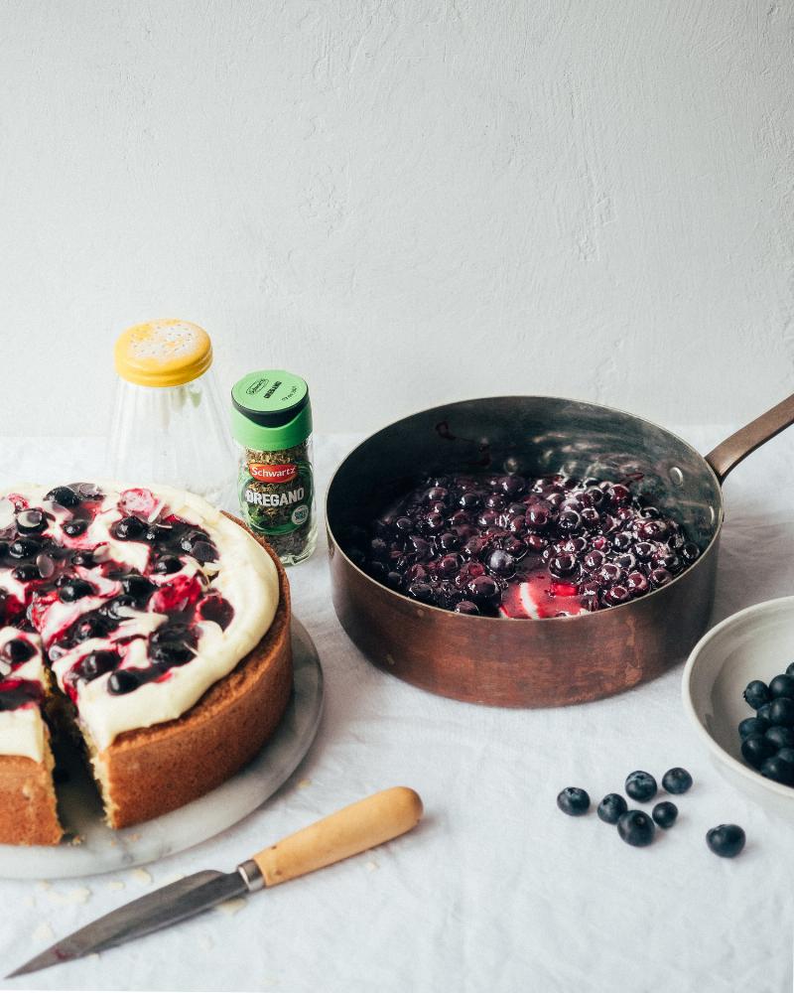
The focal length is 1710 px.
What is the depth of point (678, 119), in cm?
96.7
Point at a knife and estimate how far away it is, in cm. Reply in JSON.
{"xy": [247, 876], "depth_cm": 77.7}
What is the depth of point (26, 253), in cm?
101.1
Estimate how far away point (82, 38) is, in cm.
93.4
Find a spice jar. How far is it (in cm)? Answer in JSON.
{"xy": [275, 461], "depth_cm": 94.1}
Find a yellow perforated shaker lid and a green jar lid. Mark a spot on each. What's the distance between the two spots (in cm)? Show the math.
Yellow perforated shaker lid: at (163, 353), depth ~ 93.5 cm
Green jar lid: at (270, 410), depth ~ 92.6 cm
Offset across the image ~ 6.7 cm
Depth offset = 93.5 - 92.6 = 0.9 cm
Distance = sqrt(offset across the image**2 + depth offset**2) = sqrt(6.7**2 + 0.9**2) = 6.8 cm
